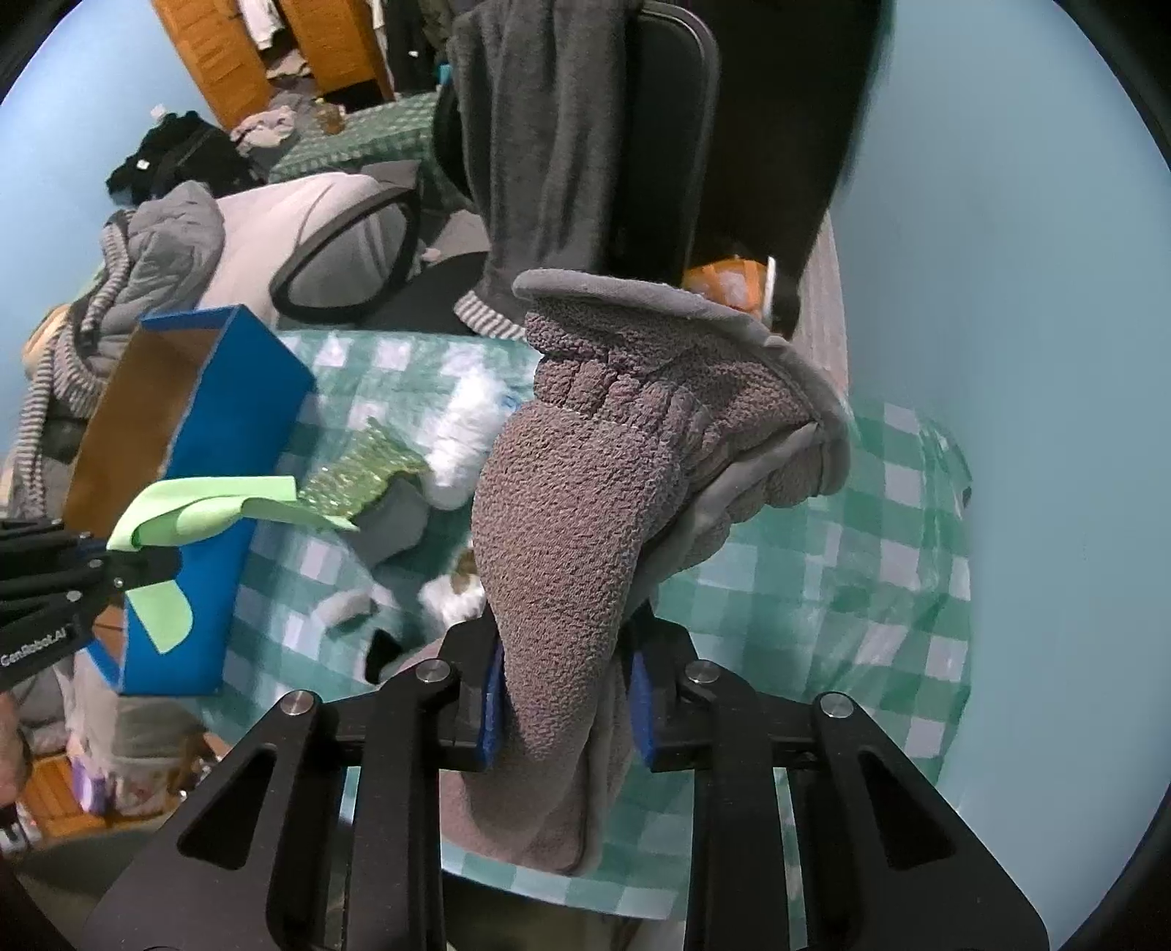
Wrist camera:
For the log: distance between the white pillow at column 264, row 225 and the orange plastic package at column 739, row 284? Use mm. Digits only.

1245

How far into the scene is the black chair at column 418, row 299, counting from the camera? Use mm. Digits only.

677

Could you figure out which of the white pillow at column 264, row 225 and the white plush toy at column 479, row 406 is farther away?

white pillow

